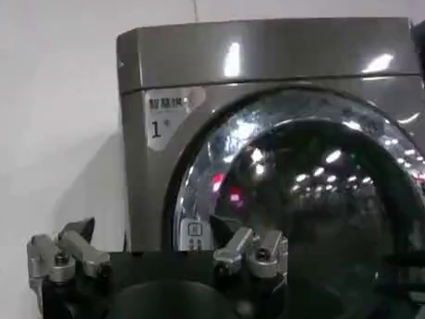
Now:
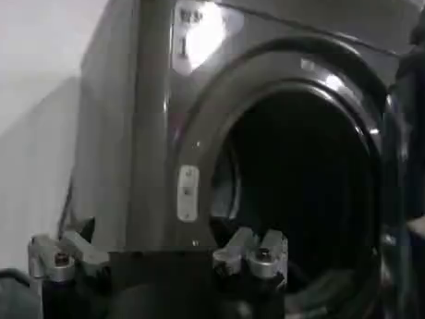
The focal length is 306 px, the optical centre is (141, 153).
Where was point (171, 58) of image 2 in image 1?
[147, 139]
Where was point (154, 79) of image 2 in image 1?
[138, 157]
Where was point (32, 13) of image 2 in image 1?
[75, 88]
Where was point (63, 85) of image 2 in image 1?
[108, 142]
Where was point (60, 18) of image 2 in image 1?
[97, 85]
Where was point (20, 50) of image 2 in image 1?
[70, 120]
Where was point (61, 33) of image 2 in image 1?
[100, 98]
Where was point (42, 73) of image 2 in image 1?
[89, 135]
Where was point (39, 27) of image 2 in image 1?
[81, 98]
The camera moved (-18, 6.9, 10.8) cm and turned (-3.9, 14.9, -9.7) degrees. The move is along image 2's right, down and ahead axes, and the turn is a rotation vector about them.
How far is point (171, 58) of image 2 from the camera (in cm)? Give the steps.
Match in image 1: (147, 139)
Lens distortion: small
With the camera's turn undone = (147, 139) rotated by (3.9, -14.9, 9.7) degrees = (70, 112)
Shift in x = 70 − 171 = -101 px
Pixels from centre = 70 − 141 = -71 px
Depth = (focal length × move right − pixels from centre × move ahead) / shift = (306 × (-18) − (-71) × 10.8) / (-101) = (-5508 − (-766.8)) / (-101) = -4741.2 / (-101) = 46.9 cm
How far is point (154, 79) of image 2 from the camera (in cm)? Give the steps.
Match in image 1: (138, 157)
Lens distortion: small
With the camera's turn undone = (138, 157) rotated by (3.9, -14.9, 9.7) degrees = (58, 128)
Shift in x = 58 − 154 = -96 px
Pixels from centre = 58 − 141 = -83 px
Depth = (focal length × move right − pixels from centre × move ahead) / shift = (306 × (-18) − (-83) × 10.8) / (-96) = (-5508 − (-896.4)) / (-96) = -4611.6 / (-96) = 48.0 cm
